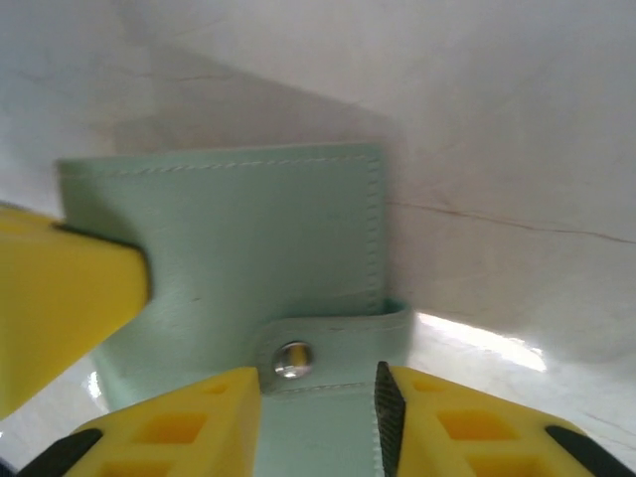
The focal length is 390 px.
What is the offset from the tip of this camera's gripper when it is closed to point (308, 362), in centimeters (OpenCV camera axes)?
(-0.3, -0.3, 0.8)

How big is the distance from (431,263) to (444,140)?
0.032m

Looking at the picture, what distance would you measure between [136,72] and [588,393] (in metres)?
0.154

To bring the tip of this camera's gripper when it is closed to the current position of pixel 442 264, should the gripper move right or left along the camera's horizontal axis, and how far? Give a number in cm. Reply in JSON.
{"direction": "right", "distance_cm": 3.2}

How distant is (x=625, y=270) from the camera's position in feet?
0.286

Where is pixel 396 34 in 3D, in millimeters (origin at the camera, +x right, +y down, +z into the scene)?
(19, -47, 88)

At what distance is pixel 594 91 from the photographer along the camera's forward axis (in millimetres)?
79

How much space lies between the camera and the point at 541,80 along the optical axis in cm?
8.1

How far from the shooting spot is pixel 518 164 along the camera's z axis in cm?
8.8

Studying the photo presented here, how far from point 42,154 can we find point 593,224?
6.88 inches

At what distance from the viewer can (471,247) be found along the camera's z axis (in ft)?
0.322

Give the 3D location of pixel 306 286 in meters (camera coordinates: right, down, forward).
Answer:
(-0.002, 0.012, 0.100)

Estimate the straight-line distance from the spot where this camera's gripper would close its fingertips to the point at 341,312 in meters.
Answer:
0.019

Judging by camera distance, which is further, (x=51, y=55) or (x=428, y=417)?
(x=51, y=55)

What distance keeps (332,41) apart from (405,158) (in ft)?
0.110

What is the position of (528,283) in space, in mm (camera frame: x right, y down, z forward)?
(53, 11, 96)

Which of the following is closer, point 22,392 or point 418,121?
point 22,392

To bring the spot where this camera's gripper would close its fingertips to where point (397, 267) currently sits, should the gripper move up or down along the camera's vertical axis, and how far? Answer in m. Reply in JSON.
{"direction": "up", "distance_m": 0.027}

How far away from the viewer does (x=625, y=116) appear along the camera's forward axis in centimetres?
7.8

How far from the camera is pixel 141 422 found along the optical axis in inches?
2.60

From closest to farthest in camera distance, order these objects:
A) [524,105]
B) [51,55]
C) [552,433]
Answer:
[552,433], [524,105], [51,55]

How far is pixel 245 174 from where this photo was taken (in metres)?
0.093

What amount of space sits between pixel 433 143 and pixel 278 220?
1.63 inches

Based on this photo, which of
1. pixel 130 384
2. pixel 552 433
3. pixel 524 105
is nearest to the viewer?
pixel 552 433

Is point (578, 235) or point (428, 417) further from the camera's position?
point (578, 235)

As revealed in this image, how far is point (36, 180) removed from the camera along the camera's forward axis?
14.9 cm

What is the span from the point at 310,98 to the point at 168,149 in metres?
0.050
